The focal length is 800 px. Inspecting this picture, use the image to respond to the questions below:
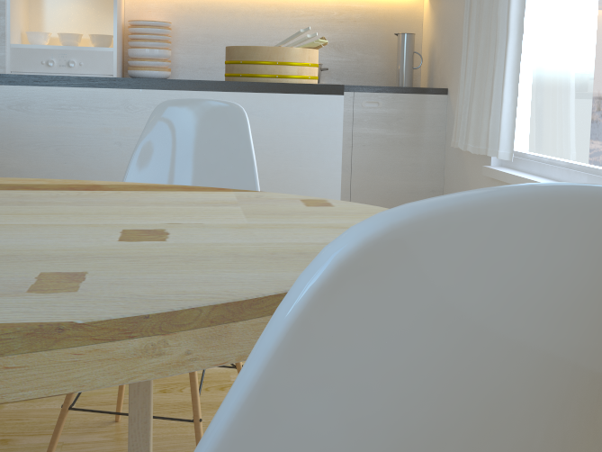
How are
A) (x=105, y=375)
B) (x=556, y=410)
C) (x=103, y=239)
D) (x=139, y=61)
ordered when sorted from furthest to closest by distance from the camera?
(x=139, y=61)
(x=103, y=239)
(x=105, y=375)
(x=556, y=410)

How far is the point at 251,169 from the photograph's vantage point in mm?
2091

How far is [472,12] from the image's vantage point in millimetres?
4188

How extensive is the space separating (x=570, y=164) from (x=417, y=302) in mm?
3339

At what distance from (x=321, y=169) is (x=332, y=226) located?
5.83ft

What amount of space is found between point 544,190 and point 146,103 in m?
2.61

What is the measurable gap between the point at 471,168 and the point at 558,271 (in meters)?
4.17

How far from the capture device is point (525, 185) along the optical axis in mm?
398

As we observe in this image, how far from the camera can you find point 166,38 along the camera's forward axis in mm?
4927

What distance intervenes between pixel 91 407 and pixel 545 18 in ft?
8.87

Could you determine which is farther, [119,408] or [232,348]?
[119,408]

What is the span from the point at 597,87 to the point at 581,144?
271mm

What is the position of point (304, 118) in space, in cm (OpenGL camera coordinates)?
(1, 40, -297)

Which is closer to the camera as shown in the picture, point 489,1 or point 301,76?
point 301,76

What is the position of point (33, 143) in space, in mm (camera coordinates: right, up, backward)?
(-946, 293, -2849)

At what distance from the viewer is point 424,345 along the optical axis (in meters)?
0.38

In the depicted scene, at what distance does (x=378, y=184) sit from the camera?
16.1 feet

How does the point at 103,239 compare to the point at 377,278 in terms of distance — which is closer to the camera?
the point at 377,278

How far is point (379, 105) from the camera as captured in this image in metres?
4.83

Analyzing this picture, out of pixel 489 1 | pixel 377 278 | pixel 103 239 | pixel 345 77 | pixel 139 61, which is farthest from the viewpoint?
pixel 345 77

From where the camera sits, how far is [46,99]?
283cm

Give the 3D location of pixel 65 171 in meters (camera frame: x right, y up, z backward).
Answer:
(-0.84, 0.20, -2.88)

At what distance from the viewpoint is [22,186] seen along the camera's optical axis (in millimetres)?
1608
